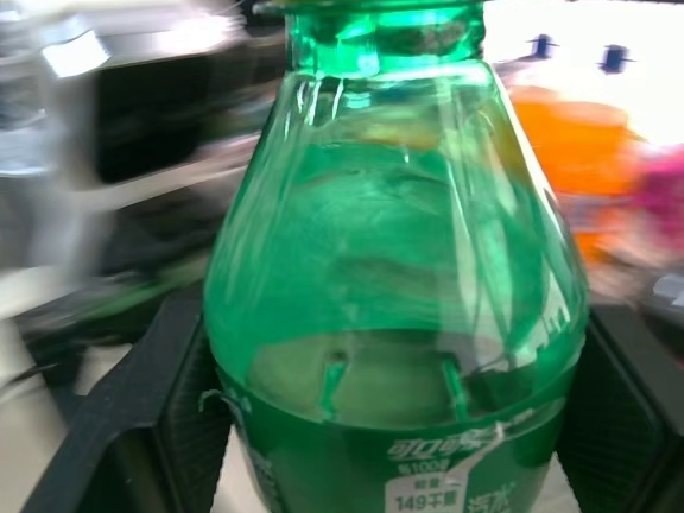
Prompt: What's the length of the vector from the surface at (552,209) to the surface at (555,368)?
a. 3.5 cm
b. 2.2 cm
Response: b. 2.2 cm

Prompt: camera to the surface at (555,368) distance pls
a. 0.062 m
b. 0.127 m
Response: a. 0.062 m

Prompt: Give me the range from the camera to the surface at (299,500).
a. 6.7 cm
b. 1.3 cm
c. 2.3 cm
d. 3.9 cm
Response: a. 6.7 cm

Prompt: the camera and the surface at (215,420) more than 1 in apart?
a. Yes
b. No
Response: a. Yes

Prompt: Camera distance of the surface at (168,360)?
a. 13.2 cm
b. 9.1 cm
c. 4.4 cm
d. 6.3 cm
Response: d. 6.3 cm

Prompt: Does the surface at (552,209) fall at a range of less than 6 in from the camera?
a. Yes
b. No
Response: a. Yes

